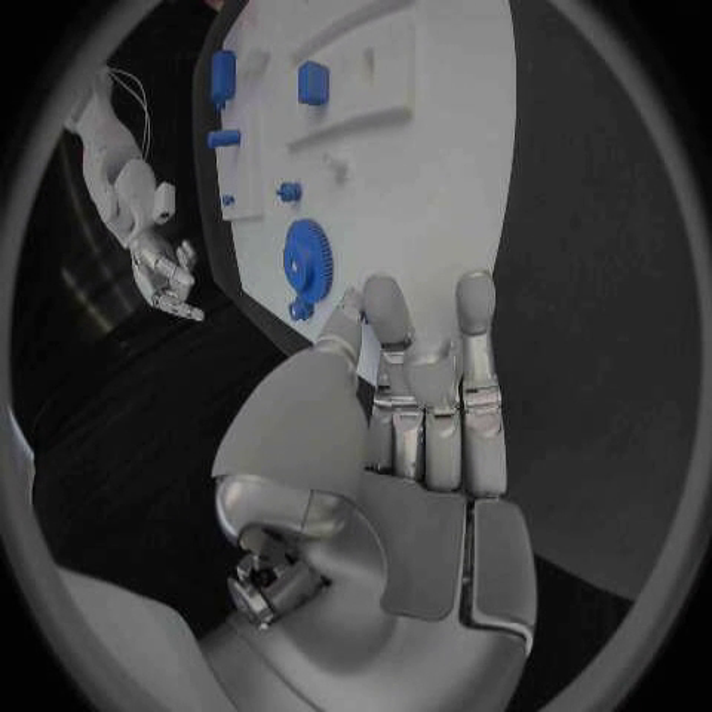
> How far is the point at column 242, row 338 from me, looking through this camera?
39 in.
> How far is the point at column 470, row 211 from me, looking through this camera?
4 in.
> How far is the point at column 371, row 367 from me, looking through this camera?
8 in.
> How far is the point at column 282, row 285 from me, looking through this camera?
10 in.
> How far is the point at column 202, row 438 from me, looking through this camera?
23 in.
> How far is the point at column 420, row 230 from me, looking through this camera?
5 in.
